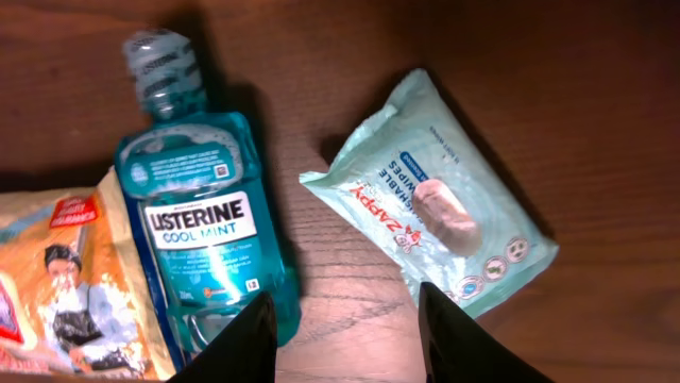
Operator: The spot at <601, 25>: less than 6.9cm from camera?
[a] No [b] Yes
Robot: a
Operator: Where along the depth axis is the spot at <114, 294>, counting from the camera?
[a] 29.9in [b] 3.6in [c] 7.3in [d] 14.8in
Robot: c
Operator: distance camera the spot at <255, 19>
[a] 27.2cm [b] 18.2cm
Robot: b
